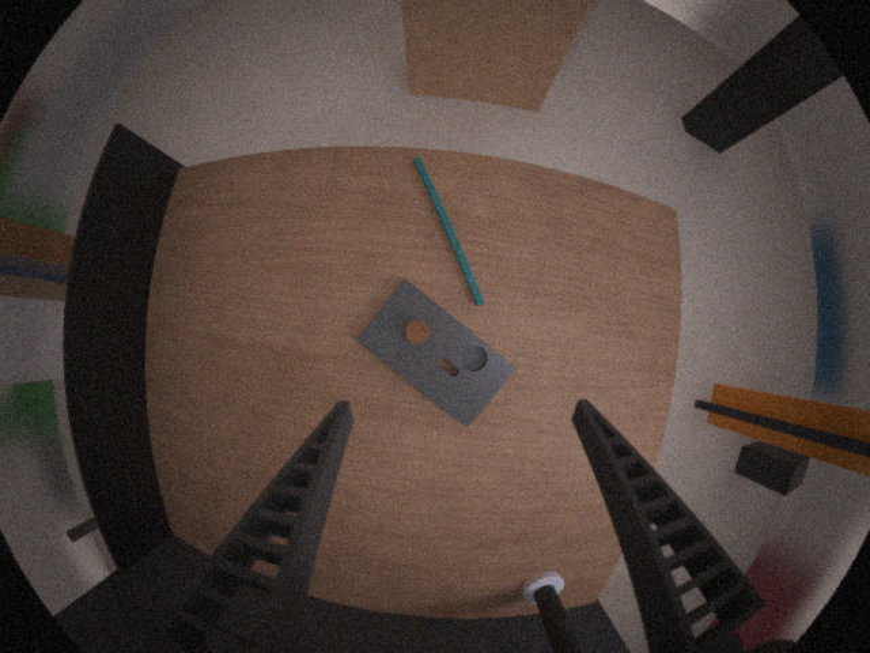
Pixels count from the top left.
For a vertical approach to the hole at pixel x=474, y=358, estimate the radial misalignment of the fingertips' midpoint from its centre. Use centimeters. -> 4.6
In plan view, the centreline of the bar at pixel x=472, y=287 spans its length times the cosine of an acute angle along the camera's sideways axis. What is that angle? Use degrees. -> 68
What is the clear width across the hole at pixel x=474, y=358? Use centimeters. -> 3.7
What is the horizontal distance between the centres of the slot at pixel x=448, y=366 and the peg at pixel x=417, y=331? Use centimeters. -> 6.5
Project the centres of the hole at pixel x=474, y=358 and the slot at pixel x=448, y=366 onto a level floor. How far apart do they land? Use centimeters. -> 3.9
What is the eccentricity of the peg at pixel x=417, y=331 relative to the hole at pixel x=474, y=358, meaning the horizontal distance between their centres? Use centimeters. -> 8.7
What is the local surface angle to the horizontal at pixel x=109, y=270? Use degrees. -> 90
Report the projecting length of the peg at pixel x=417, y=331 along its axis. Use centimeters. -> 2.0
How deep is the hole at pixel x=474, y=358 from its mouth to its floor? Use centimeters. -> 1.4
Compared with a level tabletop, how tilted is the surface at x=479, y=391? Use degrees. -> 0
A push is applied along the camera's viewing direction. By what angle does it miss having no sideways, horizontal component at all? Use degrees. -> 1
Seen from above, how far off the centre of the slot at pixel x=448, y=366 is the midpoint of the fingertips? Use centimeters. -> 2.3
